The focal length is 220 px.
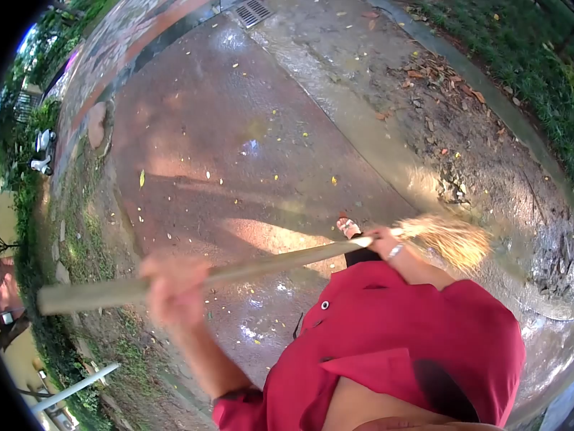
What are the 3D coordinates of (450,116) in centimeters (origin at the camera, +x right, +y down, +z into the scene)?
(110.1, -69.8, 109.9)

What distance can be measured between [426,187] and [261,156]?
112.2 centimetres

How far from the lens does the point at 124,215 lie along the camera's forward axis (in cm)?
199.7

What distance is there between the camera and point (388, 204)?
1.23 metres

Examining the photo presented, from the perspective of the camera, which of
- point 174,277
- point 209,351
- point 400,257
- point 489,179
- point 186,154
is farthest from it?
point 186,154

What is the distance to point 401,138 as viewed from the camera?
4.048 feet

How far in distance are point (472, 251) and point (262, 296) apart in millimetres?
1474

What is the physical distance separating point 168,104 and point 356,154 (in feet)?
5.91

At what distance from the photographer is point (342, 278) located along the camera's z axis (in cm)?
54.8

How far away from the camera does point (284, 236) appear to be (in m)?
1.46

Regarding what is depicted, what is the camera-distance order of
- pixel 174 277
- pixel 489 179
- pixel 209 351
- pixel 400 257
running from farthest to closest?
pixel 489 179 → pixel 400 257 → pixel 209 351 → pixel 174 277

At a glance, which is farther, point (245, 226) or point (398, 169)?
point (245, 226)

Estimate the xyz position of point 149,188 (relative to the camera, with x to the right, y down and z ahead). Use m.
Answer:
(-1.324, -0.255, 1.818)

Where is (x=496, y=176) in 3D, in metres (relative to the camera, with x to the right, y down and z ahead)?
(1.479, -0.293, 1.032)

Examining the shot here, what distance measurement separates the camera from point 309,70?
1.38m

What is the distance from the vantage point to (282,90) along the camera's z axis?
1425 millimetres

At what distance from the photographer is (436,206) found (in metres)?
1.19

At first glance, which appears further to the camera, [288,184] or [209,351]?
[288,184]

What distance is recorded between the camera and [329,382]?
181mm

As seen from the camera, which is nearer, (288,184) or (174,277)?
(174,277)

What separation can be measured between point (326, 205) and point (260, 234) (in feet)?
1.60

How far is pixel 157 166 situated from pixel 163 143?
0.726 feet

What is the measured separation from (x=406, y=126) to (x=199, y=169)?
1.54 m
